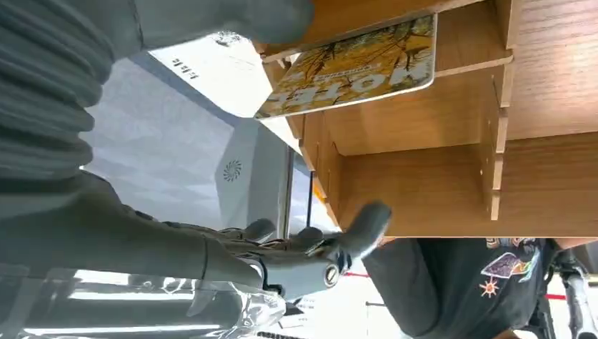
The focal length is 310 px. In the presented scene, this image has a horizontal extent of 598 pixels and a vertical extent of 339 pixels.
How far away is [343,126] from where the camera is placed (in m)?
0.216

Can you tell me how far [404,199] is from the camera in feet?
0.687

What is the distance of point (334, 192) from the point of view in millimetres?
218

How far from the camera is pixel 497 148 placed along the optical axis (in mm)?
140

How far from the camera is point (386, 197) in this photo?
0.707 ft

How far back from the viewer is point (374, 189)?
0.728ft

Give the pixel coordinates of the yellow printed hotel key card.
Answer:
(359, 69)
